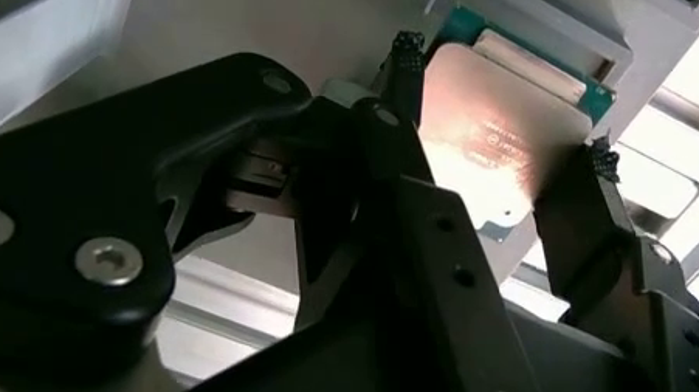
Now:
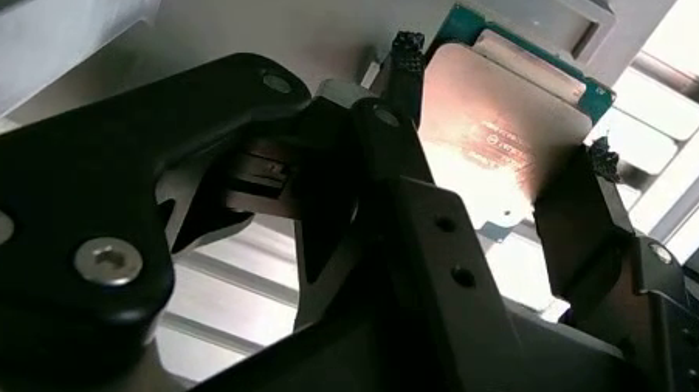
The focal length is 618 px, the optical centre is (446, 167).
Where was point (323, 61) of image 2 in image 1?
hidden
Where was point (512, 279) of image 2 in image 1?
hidden
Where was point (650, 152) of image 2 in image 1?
[667, 194]
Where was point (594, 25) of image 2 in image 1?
[609, 63]
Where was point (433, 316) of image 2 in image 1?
on the gripper
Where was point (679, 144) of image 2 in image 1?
out of view
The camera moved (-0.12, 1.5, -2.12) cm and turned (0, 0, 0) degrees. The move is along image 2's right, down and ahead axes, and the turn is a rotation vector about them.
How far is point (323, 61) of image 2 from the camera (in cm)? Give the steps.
In image 1: hidden, so can't triangulate
Estimated depth ≈ 20.2 cm
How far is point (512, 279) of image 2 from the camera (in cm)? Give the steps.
In image 1: hidden, so can't triangulate
Estimated depth ≈ 26.1 cm
